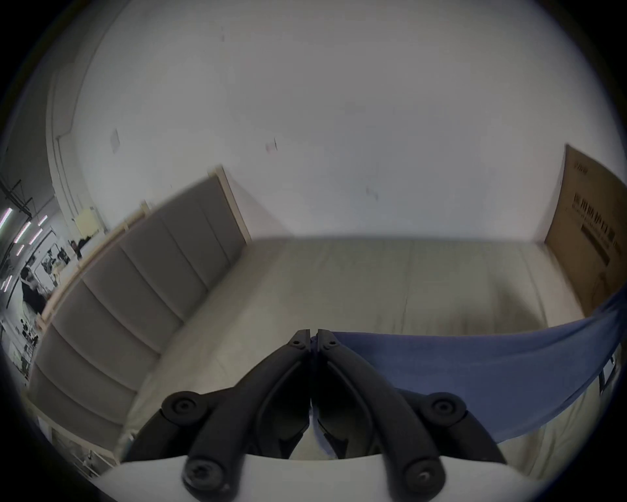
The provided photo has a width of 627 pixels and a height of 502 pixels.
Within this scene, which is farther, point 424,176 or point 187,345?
point 424,176

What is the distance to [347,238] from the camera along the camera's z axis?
2.238 feet

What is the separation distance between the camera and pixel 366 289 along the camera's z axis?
475 millimetres

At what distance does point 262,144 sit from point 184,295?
1.970 feet

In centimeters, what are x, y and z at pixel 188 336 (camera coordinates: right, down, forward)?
(-37.9, 25.5, 44.0)

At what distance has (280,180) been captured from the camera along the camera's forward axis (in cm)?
66.6

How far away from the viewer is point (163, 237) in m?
0.454

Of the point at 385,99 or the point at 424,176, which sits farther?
the point at 424,176

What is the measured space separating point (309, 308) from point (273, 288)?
145 millimetres

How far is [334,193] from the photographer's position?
0.644m

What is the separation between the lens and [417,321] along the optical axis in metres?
0.364

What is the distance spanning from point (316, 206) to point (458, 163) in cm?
53.8

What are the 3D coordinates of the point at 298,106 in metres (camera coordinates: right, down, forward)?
(-0.048, -0.462, 0.473)

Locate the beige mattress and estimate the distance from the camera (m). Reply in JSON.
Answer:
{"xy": [356, 278], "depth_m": 0.512}

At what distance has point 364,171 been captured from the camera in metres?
0.561

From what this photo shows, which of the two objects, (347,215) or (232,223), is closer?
(347,215)

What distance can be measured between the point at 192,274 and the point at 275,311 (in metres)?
0.347

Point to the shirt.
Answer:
(474,373)

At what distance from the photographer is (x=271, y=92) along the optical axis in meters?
0.453
